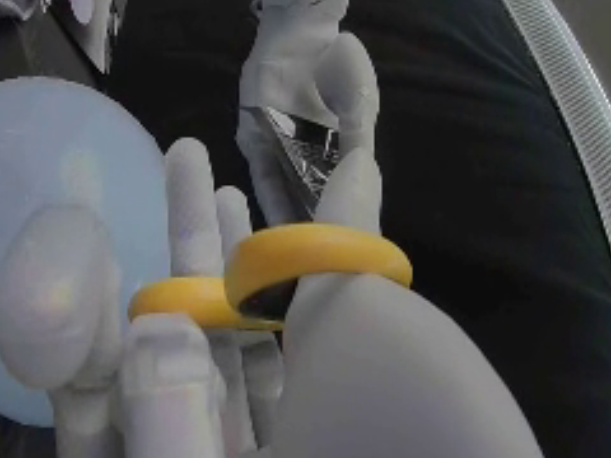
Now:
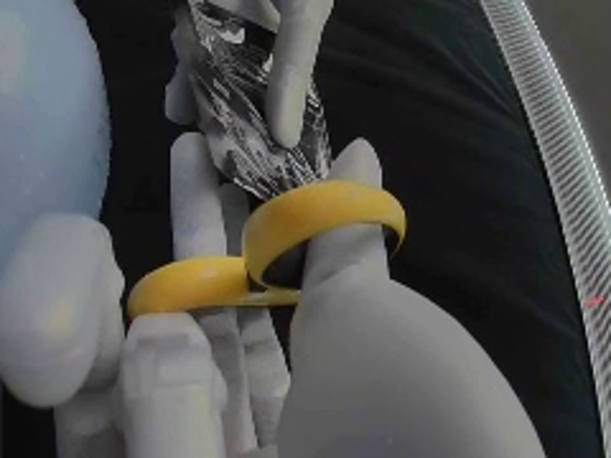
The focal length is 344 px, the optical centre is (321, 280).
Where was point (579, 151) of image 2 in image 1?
[602, 114]
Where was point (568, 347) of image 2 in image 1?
[608, 314]
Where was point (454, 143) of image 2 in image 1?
[478, 129]
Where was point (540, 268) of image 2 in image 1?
[574, 239]
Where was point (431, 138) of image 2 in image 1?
[455, 128]
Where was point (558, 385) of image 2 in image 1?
[600, 353]
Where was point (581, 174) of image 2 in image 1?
[606, 137]
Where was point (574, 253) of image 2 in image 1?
[607, 217]
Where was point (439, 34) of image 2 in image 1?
[451, 19]
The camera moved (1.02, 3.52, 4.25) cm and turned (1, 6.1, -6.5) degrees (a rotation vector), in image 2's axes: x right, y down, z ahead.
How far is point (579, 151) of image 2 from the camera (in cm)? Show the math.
In image 1: (602, 114)
Lens distortion: too large to triangulate
Estimated depth ≈ 119.8 cm
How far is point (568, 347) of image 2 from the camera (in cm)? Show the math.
In image 1: (608, 314)
Lens distortion: too large to triangulate
Estimated depth ≈ 113.0 cm
